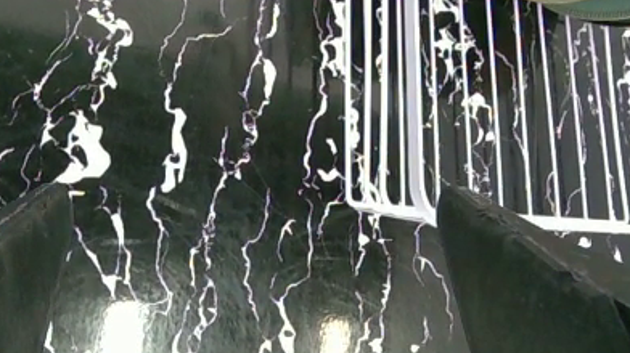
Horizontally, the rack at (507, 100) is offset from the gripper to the right.
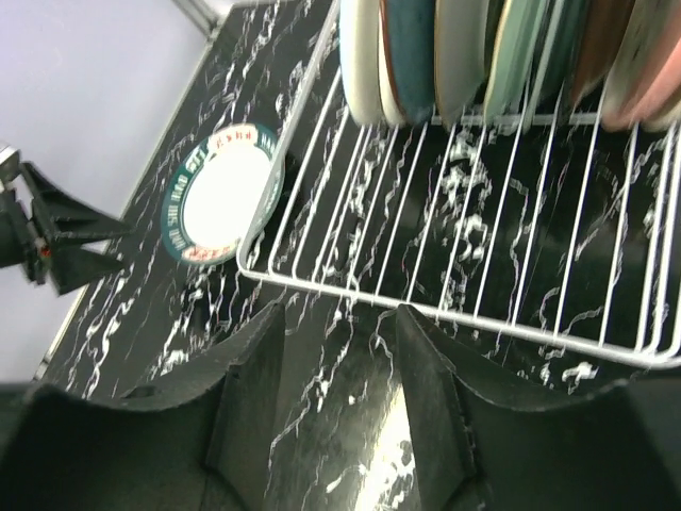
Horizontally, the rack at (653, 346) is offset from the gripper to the right.
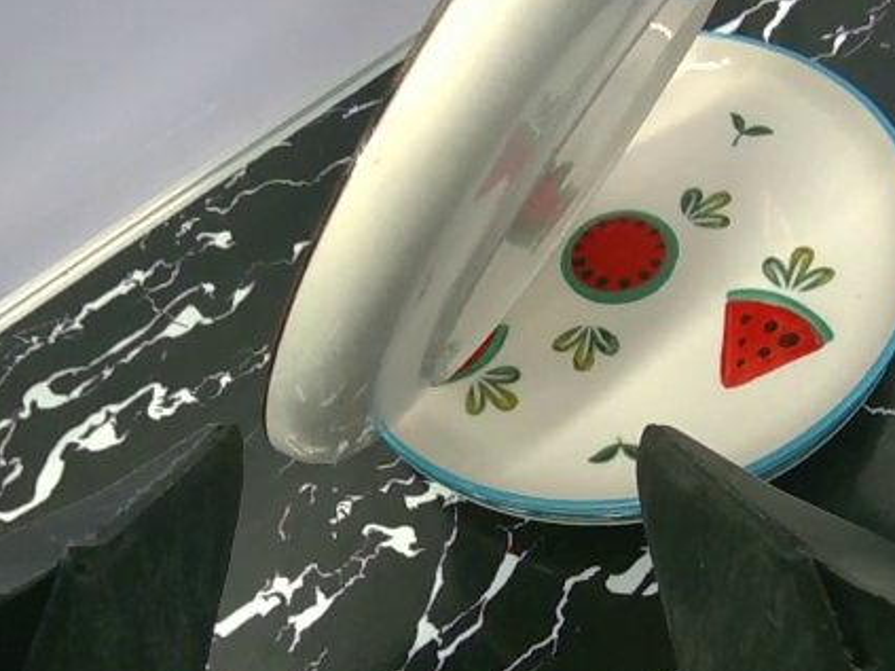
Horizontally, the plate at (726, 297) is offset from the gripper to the right.
